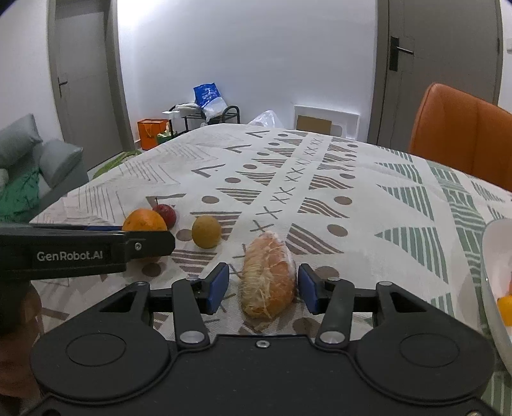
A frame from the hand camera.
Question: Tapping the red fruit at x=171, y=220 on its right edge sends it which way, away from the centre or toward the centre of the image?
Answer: away from the centre

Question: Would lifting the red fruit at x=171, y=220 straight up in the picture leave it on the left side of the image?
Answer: yes

